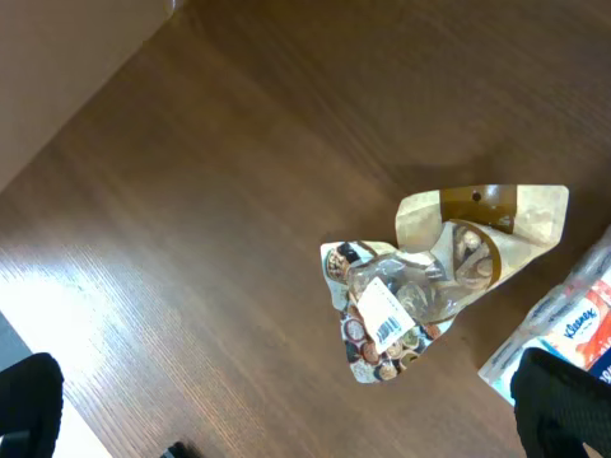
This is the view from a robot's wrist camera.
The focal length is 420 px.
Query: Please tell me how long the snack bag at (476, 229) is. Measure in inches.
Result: around 8.1 inches
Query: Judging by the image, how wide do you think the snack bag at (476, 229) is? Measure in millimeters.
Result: around 105 millimeters
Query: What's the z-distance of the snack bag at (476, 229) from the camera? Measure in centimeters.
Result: around 35.0 centimeters
